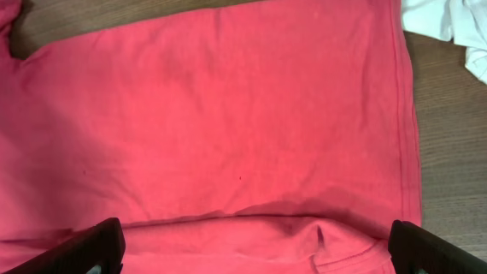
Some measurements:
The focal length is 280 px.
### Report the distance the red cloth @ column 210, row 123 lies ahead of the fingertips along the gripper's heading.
7.3 inches

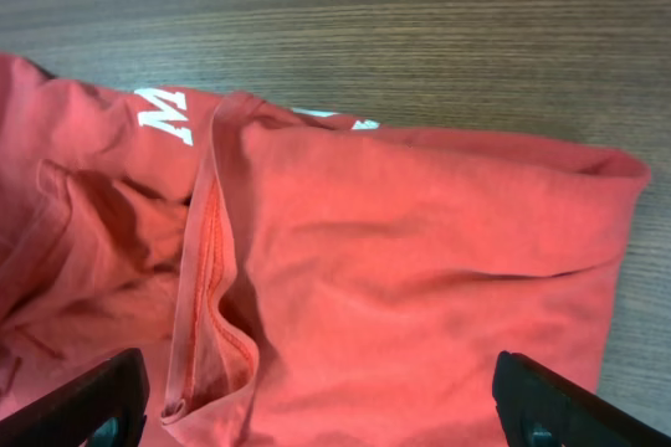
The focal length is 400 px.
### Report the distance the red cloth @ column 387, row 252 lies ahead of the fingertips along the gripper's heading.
4.0 inches

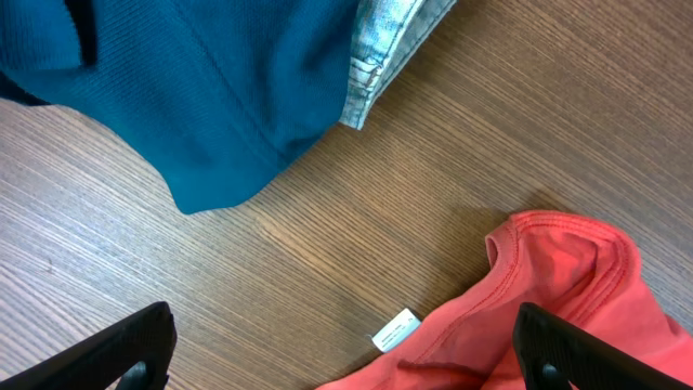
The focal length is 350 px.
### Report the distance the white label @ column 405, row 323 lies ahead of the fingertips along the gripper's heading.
4.0 inches

